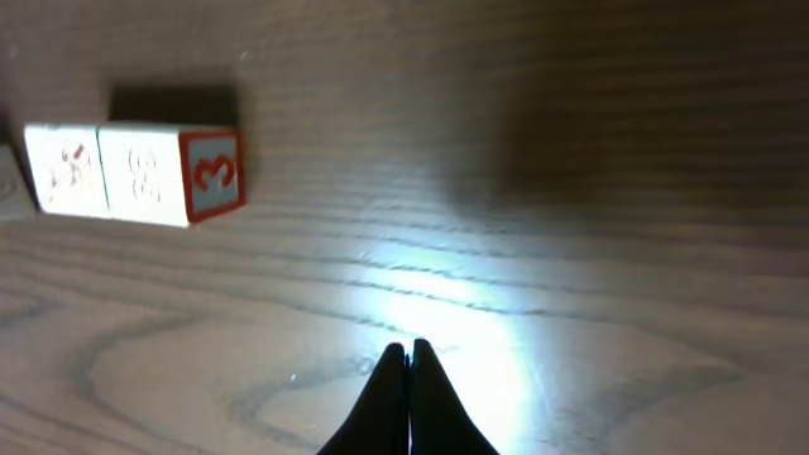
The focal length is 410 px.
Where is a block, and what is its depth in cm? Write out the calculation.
Position in the image: (63, 144)
Edge pixels: (59, 126), (73, 215)
Size in the image = √((73 - 59)² + (215 - 126)²) = 90 px
Real size ≈ 2.9 cm
Distance from the camera = focal length × real size / size in the image = 410 × 2.9 / 90 = 13.2 cm
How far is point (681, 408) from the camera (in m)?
0.13
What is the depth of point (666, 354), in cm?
12.6
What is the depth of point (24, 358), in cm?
21.1
